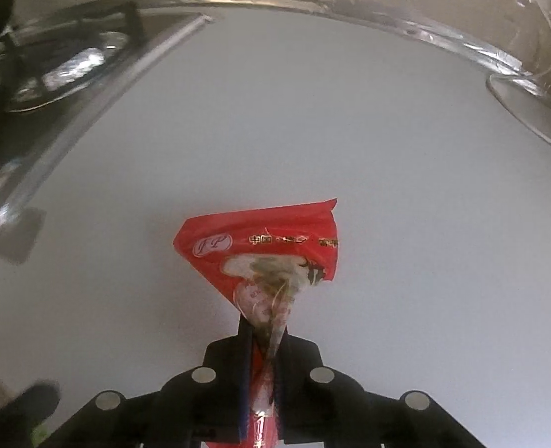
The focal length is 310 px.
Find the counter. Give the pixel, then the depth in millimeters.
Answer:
[411,191], 215 millimeters

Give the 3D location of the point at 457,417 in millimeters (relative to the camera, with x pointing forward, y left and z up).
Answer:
(129, -108, -110)

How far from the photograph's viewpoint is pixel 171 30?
35.8 cm

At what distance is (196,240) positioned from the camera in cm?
12.7

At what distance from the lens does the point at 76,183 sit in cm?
21.5

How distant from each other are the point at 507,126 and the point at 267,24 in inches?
13.75

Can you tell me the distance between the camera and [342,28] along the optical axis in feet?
1.245

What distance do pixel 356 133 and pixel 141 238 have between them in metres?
0.188

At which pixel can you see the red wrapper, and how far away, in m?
(262, 270), 0.107 m

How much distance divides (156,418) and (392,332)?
141mm

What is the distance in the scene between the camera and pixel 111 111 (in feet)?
0.873

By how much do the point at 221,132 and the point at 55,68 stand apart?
0.869 ft

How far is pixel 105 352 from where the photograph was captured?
0.147m

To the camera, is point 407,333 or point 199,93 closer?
point 407,333

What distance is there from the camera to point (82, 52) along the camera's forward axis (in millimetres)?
288

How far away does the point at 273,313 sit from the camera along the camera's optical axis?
97 millimetres

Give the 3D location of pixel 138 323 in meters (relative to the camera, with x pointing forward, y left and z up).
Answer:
(0.158, 0.079, -0.057)

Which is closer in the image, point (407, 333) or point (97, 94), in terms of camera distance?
point (407, 333)
